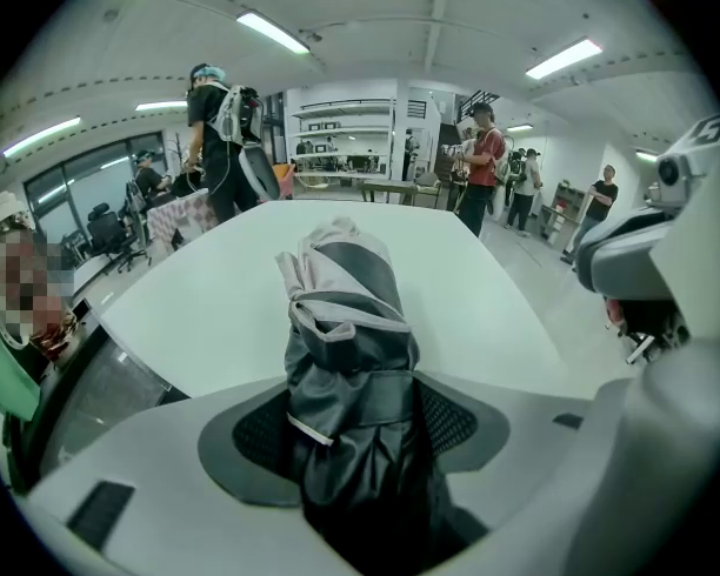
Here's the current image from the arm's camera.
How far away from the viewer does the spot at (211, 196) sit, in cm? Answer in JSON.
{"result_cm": 97.3}
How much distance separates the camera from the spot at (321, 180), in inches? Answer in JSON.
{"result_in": 126.5}
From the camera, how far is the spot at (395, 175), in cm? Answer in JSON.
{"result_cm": 337.0}
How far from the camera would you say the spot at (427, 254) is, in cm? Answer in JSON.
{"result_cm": 26.7}
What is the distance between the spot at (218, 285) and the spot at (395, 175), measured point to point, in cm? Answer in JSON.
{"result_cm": 408.0}
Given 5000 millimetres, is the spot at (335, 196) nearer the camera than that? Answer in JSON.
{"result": true}
